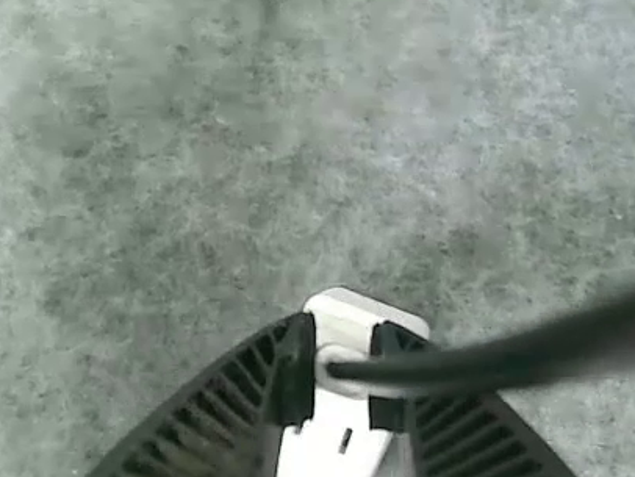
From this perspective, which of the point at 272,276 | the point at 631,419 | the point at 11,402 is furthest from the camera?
the point at 11,402

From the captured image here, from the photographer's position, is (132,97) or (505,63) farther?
(132,97)

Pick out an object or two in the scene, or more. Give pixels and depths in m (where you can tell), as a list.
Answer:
- black cable (629, 312)
- white plug (333, 438): 0.171 m

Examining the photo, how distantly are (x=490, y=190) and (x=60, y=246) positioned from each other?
0.123 meters

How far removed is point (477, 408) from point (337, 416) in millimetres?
72

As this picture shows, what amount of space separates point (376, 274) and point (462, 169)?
1.42 inches

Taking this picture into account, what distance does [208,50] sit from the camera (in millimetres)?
200

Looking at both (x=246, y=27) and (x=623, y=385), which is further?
(x=246, y=27)

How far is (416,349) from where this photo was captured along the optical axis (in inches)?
4.79

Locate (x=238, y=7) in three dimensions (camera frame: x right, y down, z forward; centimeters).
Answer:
(-2.2, -6.4, 19.8)

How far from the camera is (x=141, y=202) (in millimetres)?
206

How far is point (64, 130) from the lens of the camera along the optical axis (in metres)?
0.212

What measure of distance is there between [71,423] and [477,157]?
0.137 meters

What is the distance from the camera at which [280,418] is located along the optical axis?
4.43 inches

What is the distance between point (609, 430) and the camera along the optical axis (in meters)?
0.173

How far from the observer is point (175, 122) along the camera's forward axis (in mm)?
203

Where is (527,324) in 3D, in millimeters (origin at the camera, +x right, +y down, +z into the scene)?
(54, 22, 177)

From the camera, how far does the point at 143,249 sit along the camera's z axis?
0.674 ft
